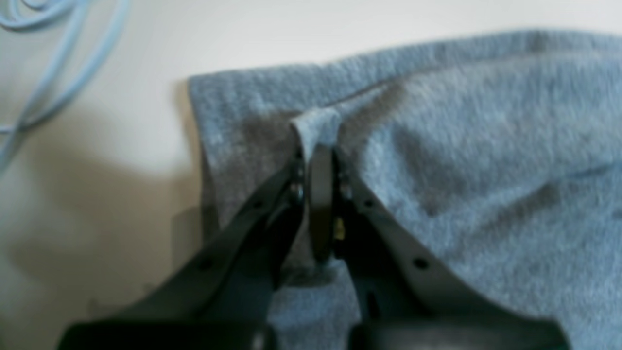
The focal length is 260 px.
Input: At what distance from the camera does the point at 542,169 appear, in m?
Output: 0.127 m
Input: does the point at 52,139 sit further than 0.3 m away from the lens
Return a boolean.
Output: false
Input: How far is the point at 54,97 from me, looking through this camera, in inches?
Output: 5.7 in
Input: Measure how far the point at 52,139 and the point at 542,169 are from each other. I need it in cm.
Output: 26.1 cm
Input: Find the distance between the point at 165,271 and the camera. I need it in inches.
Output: 5.7 in
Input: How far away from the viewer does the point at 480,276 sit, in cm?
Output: 13.6 cm
